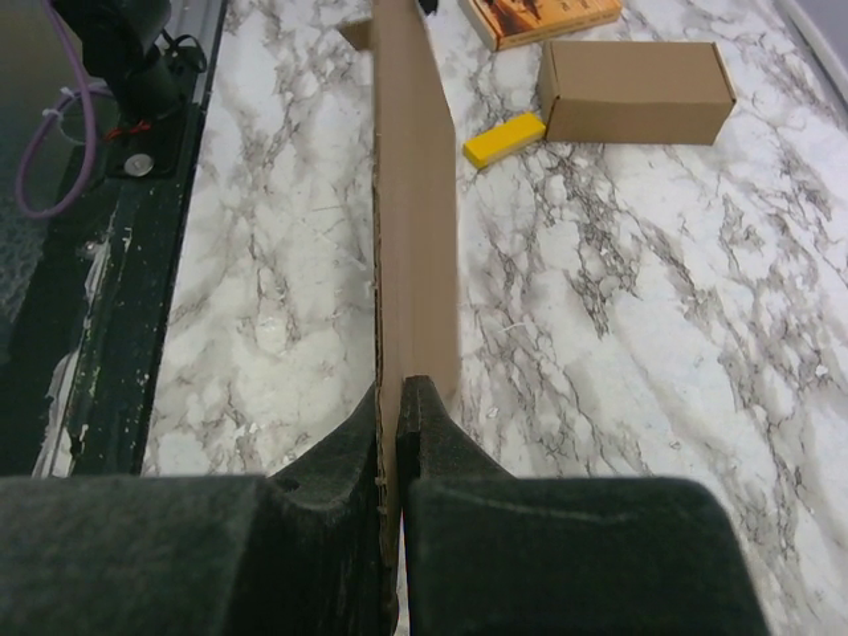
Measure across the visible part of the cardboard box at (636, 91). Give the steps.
True size ≈ 10.5 cm
Opposite edges: (635, 142), (637, 42)
Size in pixels = sqrt((637 - 635)^2 + (142 - 42)^2) = 100 px
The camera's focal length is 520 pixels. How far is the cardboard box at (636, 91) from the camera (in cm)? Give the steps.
Depth = focal length * true size / size in pixels = 520 * 10.5 / 100 = 54.6 cm
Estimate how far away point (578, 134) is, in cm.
54.3
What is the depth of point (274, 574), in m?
0.035
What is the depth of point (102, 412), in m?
0.418
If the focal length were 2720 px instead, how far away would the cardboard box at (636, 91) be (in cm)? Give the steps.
Depth = focal length * true size / size in pixels = 2720 * 10.5 / 100 = 285.6 cm
